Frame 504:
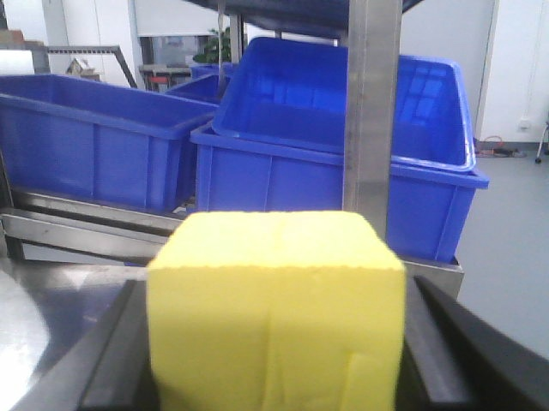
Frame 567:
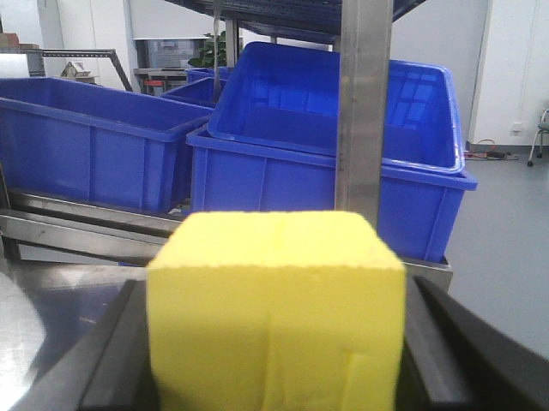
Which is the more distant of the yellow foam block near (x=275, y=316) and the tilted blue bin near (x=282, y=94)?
The tilted blue bin

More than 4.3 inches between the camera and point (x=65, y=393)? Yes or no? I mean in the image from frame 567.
No

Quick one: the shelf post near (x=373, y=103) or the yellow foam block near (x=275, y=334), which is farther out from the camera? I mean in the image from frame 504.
The shelf post

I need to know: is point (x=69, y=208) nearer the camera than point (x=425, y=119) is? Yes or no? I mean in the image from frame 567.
Yes

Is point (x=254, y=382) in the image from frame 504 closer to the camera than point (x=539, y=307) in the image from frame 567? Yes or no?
Yes

